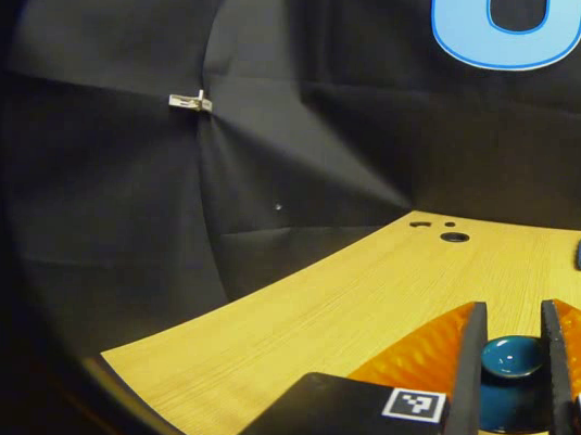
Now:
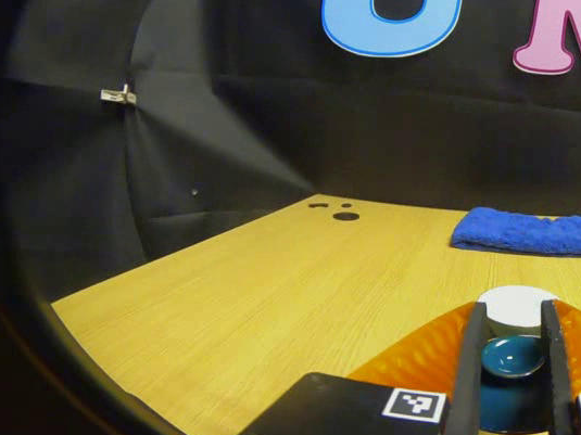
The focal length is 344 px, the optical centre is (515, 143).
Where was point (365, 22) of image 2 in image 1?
[482, 32]
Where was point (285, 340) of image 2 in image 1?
hidden
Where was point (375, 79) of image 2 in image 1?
[489, 93]
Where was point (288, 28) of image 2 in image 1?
[390, 36]
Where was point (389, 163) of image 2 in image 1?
[503, 181]
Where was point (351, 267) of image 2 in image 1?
[485, 300]
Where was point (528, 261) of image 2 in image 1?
out of view
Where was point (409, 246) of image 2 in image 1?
[538, 273]
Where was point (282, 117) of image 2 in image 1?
[384, 129]
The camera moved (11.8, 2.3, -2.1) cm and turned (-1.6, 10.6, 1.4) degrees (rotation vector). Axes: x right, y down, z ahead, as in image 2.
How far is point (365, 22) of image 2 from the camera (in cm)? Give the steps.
Match in image 1: (482, 32)
Lens distortion: too large to triangulate
Estimated depth ≈ 59.4 cm
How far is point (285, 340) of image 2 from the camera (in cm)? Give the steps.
Match in image 1: hidden, so can't triangulate
Estimated depth ≈ 21.0 cm
